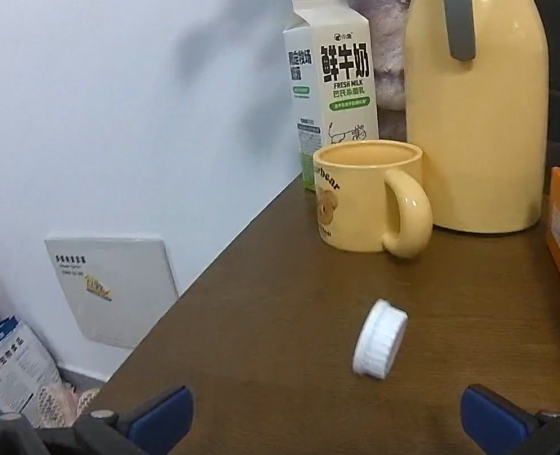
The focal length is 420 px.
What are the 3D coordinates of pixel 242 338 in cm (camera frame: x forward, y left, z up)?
(26.9, 2.5, -7.2)

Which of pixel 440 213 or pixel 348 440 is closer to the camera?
pixel 348 440

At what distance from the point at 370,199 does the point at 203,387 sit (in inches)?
7.41

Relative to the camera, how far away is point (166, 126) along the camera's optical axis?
2.432 feet

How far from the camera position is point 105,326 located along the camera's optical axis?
1.060 m

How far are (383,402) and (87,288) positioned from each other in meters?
0.990

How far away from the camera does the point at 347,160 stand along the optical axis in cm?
39.4

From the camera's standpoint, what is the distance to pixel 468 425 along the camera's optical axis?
0.388 ft

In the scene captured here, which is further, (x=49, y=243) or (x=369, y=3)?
(x=49, y=243)

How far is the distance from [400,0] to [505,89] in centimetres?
18.0

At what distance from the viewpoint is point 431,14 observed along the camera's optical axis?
0.306 m

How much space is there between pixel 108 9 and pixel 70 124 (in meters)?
0.266

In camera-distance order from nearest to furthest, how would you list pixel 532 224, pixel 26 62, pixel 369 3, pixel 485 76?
pixel 485 76, pixel 532 224, pixel 369 3, pixel 26 62

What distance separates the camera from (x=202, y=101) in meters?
0.696

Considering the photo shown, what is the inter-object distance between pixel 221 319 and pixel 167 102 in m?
0.545

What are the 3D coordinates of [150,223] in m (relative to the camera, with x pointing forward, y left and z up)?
(0.853, 0.269, 0.013)

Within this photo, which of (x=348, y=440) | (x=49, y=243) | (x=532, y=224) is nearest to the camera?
(x=348, y=440)

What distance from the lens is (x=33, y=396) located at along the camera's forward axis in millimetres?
1129

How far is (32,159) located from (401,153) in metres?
0.913

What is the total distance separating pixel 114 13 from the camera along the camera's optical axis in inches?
26.86

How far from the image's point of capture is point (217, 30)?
24.99 inches

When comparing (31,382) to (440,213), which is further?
(31,382)

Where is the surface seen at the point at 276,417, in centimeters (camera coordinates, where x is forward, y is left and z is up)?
(20.3, 0.3, -9.8)
